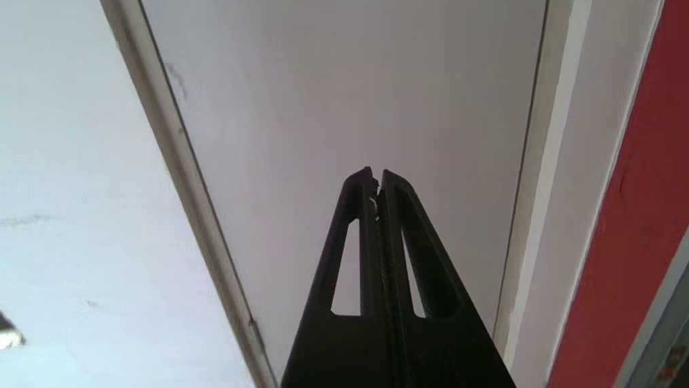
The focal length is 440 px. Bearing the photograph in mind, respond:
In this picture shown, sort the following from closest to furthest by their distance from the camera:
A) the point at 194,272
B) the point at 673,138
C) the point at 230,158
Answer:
the point at 673,138 < the point at 230,158 < the point at 194,272

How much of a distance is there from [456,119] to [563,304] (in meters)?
0.462

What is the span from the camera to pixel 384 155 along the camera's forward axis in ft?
2.232

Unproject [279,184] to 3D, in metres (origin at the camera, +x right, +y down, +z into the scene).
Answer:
(-0.103, -0.016, 0.698)

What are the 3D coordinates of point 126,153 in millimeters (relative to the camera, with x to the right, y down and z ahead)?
(-309, -58, 617)

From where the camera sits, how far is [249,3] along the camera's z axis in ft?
1.788

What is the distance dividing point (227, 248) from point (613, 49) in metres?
0.649

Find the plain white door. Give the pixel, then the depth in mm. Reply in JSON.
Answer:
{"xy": [342, 77], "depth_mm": 604}

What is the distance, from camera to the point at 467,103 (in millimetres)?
640

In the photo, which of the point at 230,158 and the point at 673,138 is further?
the point at 230,158

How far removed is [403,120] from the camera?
64.9 cm

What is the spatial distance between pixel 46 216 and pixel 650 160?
0.878 metres

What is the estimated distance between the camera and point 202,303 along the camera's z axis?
804 mm

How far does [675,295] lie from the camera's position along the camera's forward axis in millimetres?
578

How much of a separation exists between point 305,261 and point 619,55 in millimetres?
567

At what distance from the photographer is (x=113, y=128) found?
0.595m

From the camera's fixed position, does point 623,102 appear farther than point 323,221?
No

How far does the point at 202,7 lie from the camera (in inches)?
21.42
